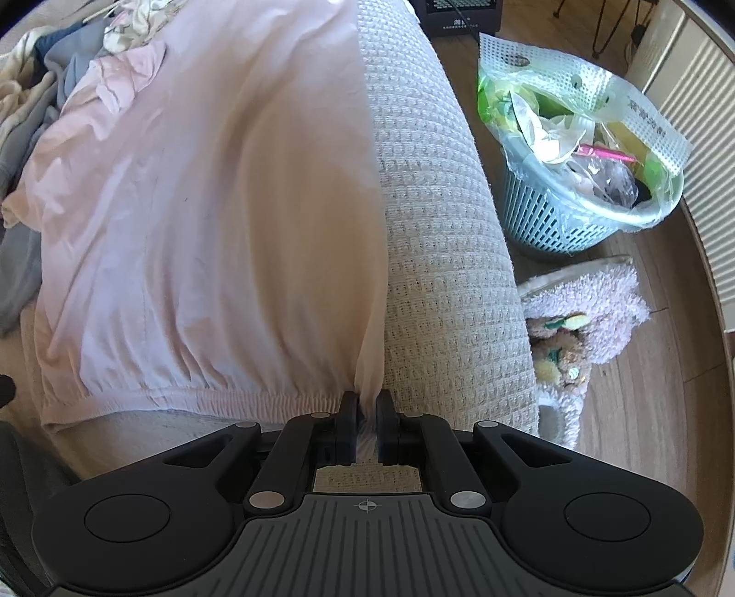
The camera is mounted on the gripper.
Prompt: How far back from the lens is the surface at (156,131)?
Response: about 20.0 cm

Prompt: Checking: how far is the surface at (365,31) from my camera right now?
Response: about 19.3 cm

Prompt: So how far away from us is the surface at (342,54) in this picture?
Response: about 18.7 cm

